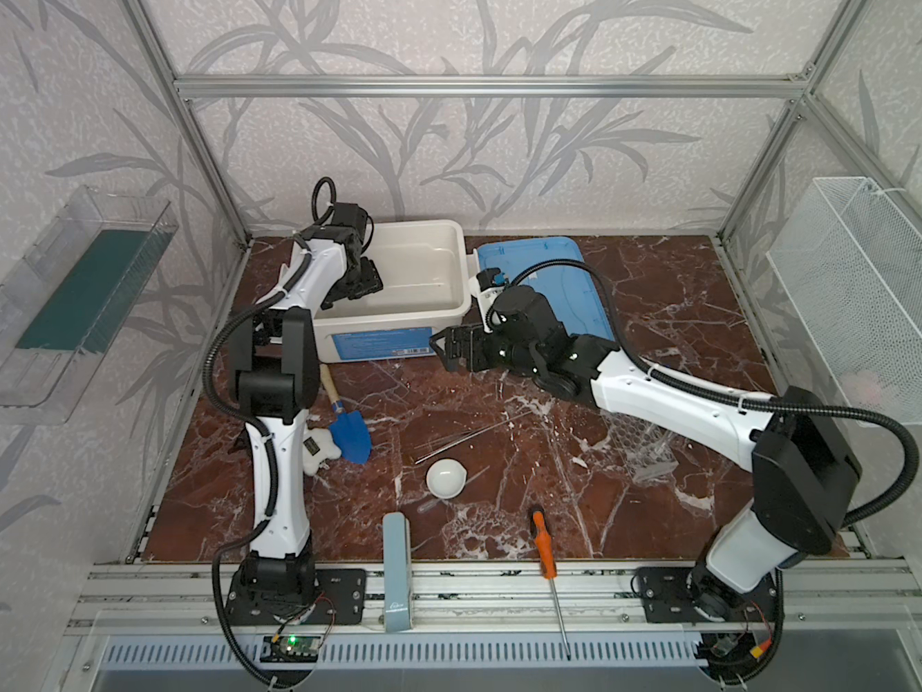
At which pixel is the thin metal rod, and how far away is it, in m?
(512, 415), 0.942 m
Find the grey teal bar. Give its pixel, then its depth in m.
(397, 527), 0.763 m
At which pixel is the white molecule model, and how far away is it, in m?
(317, 445), 0.862 m
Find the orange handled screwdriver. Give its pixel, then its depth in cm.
(539, 517), 80.5 cm
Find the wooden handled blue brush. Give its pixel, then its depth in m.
(350, 429), 0.918 m
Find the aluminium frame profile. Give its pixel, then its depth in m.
(185, 88), 0.955 m
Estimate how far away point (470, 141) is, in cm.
109.1
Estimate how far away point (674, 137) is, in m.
1.084
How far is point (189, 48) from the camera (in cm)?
92.3
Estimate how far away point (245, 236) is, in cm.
125.3
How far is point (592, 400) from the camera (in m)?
0.602
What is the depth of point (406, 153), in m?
1.109
